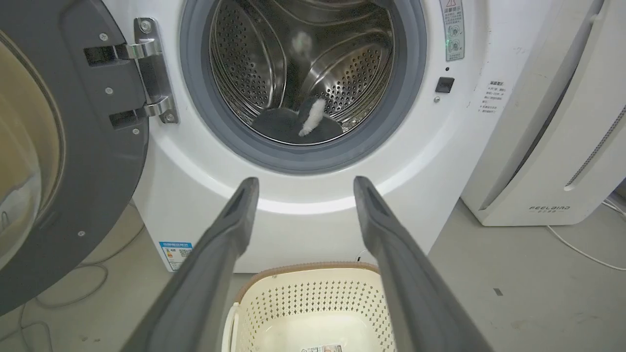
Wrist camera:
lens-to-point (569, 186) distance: 67.7 centimeters
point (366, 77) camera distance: 72.6 centimeters
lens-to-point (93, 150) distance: 28.3 centimeters
